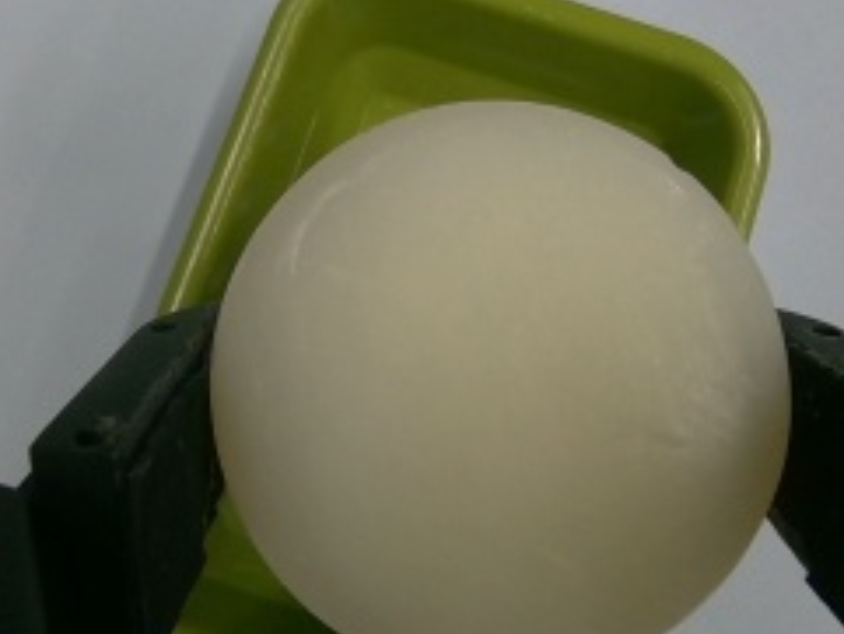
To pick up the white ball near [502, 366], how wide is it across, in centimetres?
The breadth of the white ball near [502, 366] is about 6.1 centimetres.
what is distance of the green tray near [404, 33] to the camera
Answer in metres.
Measured from the camera, the green tray near [404, 33] is 0.150 metres away.
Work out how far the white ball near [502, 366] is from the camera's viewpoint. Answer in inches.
Along the camera's viewing axis, the white ball near [502, 366] is 3.0 inches out.
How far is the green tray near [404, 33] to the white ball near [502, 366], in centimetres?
The 3D distance between the green tray near [404, 33] and the white ball near [502, 366] comes to 9.6 centimetres.
